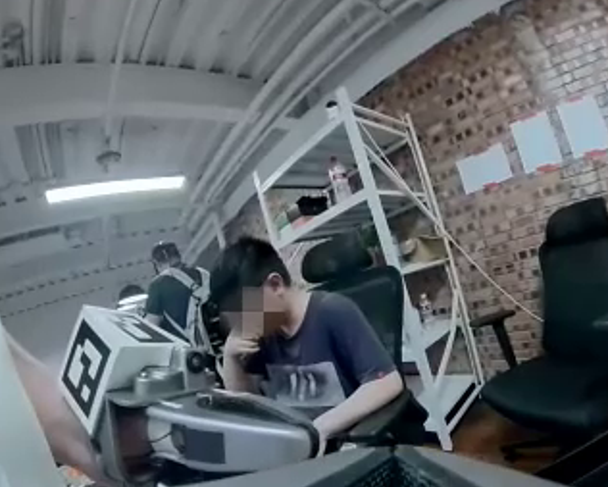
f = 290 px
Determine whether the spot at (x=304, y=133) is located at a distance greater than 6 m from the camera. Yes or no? no
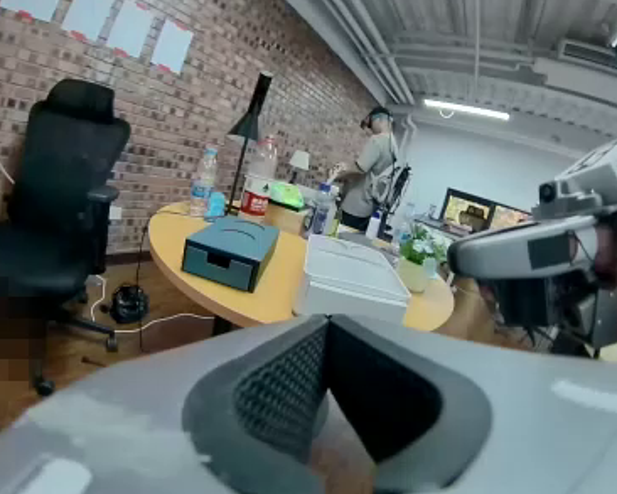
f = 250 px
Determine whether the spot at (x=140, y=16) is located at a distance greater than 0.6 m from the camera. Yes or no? yes
